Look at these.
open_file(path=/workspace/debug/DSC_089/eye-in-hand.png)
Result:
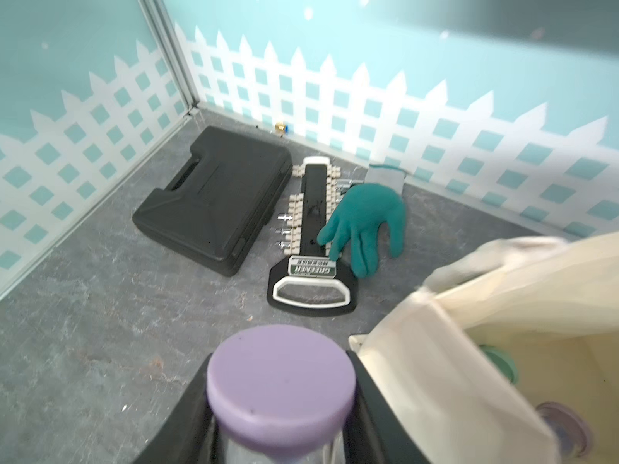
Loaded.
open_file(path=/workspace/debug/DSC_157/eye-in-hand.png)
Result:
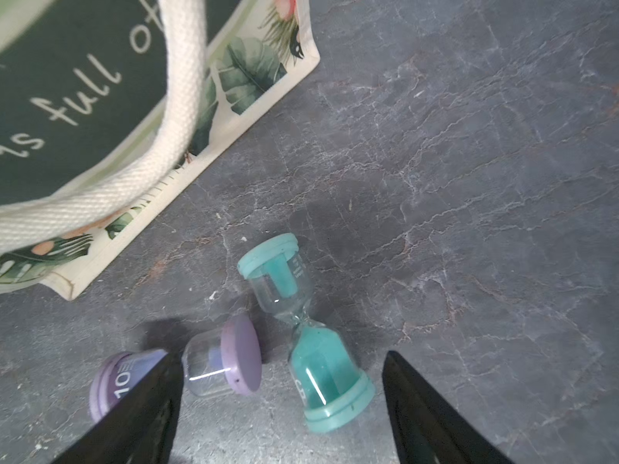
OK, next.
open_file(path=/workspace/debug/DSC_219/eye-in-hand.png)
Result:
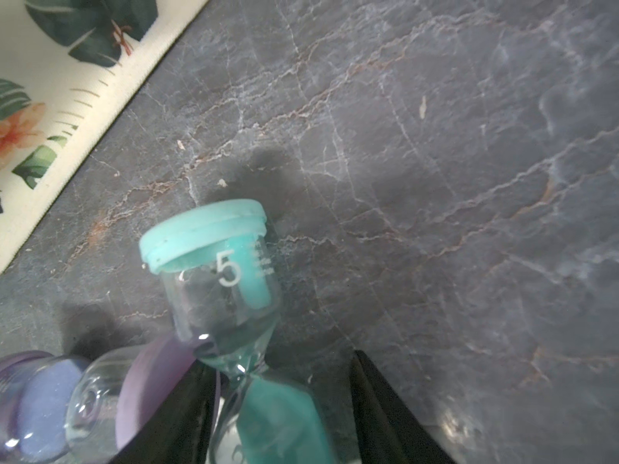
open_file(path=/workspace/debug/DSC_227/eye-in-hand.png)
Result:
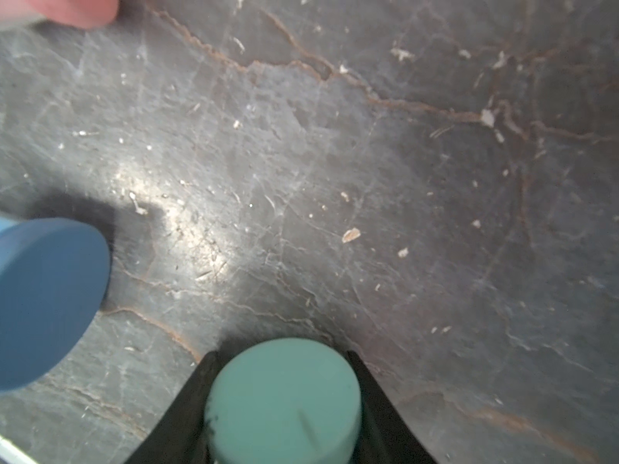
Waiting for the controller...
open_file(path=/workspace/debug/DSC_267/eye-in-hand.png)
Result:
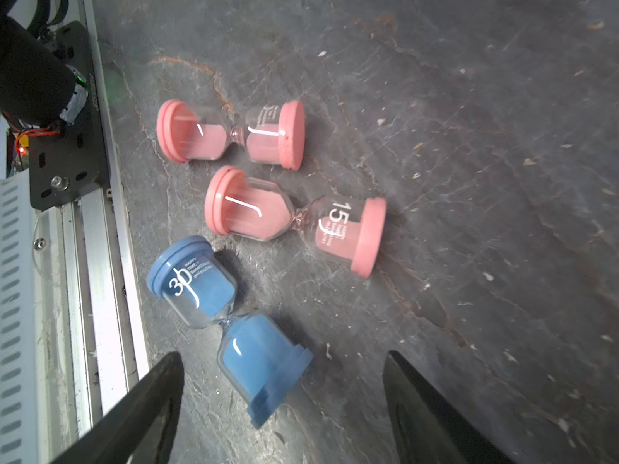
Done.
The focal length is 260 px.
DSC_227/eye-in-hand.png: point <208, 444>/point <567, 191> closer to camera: point <208, 444>
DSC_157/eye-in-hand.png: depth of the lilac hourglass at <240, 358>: 148 millimetres
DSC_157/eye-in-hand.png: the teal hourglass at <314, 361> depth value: 147 millimetres
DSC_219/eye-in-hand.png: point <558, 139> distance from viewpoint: 92 millimetres
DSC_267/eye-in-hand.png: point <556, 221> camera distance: 170 millimetres
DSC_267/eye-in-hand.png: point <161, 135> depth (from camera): 171 millimetres
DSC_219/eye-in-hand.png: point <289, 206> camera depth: 108 millimetres
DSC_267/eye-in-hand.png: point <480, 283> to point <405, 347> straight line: 57 millimetres
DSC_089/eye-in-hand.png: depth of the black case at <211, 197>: 409 millimetres
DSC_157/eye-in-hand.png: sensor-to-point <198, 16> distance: 95 millimetres
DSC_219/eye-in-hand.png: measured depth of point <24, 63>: 89 millimetres
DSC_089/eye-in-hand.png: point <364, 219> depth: 434 millimetres
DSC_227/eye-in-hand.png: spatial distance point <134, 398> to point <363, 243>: 107 millimetres
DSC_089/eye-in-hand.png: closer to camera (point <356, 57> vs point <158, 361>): point <158, 361>
